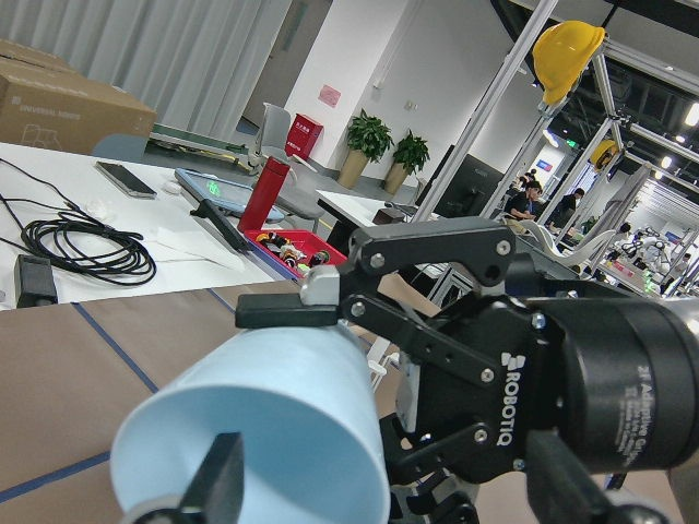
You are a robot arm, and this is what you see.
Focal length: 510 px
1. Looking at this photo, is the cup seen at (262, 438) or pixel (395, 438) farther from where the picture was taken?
Pixel (395, 438) is further away.
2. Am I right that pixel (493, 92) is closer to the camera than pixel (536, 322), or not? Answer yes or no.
no
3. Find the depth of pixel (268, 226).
Pixel (268, 226) sits about 56.9 inches away.
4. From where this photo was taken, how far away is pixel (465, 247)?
Around 7.4 inches.
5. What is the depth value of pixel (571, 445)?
It's roughly 7.3 inches from the lens.
